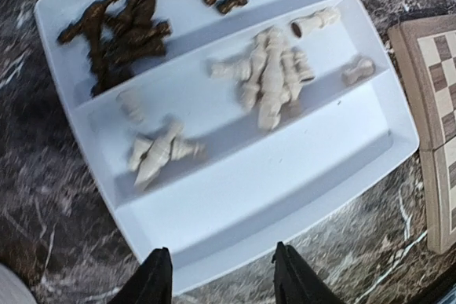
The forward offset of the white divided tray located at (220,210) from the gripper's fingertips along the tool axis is 10.6 cm.
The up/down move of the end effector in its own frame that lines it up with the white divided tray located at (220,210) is 7.4 cm down.
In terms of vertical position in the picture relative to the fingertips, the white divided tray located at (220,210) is further up.
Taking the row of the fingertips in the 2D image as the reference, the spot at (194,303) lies below it.
